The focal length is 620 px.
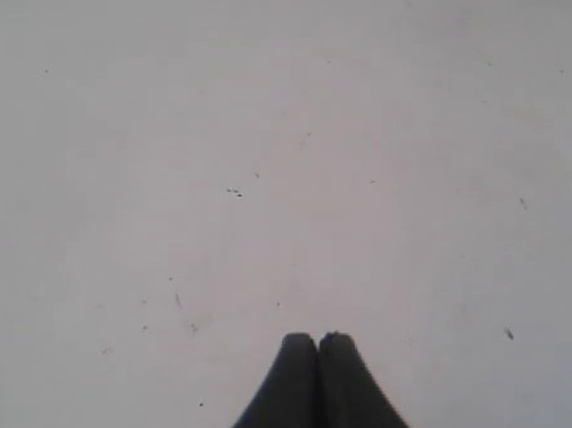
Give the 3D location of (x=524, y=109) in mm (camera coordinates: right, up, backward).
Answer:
(134, 59, -350)

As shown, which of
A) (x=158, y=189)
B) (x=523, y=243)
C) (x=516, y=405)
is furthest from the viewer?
(x=158, y=189)

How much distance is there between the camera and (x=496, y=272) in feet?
0.90

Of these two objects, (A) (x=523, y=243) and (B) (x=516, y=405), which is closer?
(B) (x=516, y=405)

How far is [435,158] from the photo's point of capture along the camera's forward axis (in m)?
0.33

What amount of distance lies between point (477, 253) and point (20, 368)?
0.650 feet

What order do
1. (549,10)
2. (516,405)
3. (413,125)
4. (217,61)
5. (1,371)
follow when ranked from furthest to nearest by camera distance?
(549,10) → (217,61) → (413,125) → (1,371) → (516,405)

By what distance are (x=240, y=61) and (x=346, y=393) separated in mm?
326

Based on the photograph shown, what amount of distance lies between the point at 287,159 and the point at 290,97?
0.05 metres

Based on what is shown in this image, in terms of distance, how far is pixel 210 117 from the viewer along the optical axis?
0.36m

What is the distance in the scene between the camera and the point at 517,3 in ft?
1.40

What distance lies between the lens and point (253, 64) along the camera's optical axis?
1.280ft

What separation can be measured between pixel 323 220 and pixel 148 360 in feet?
0.34

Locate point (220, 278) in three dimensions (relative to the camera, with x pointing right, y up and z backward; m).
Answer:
(-0.029, -0.029, -0.278)

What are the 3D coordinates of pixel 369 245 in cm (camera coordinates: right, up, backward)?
(3.8, -1.5, -28.7)

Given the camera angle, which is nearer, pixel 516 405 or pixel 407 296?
pixel 516 405

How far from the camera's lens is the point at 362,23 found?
41.7cm

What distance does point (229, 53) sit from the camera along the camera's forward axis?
399 mm

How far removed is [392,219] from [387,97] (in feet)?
0.32

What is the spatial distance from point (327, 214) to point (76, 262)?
118 mm

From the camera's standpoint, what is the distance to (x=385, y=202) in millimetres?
305

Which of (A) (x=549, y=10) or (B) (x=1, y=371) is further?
(A) (x=549, y=10)

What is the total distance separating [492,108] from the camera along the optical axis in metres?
0.35
